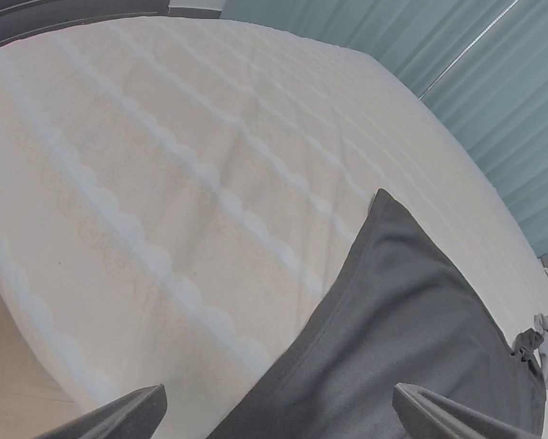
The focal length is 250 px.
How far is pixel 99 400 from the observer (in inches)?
3.67

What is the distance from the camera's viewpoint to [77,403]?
8.8cm

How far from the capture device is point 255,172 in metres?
0.224

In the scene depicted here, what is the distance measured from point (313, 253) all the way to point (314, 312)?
5.1cm

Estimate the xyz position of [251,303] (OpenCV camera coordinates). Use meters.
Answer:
(-0.015, 0.055, 0.156)

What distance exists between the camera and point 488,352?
240 mm

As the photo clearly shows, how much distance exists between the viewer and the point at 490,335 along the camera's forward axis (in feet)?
0.854

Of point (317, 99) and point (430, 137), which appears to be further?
point (430, 137)

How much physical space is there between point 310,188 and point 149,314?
0.181 metres

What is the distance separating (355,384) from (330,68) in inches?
25.23

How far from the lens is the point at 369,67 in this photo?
89.9 centimetres

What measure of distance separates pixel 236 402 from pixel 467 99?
1699mm

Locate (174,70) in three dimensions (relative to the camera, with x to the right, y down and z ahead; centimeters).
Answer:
(-11.7, -18.3, 27.2)

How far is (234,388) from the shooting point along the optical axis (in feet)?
0.396

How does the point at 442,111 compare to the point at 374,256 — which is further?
the point at 442,111

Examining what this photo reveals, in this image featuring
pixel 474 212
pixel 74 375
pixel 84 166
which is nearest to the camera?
pixel 74 375

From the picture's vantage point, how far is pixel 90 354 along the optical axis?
10.3 cm

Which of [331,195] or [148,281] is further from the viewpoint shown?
[331,195]

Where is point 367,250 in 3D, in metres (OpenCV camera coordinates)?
(0.088, 0.027, 0.224)

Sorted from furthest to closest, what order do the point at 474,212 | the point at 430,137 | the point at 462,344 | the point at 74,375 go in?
the point at 430,137, the point at 474,212, the point at 462,344, the point at 74,375

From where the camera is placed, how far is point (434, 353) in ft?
0.633

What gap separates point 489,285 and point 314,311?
41.1 centimetres

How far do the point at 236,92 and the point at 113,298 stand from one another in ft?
0.866
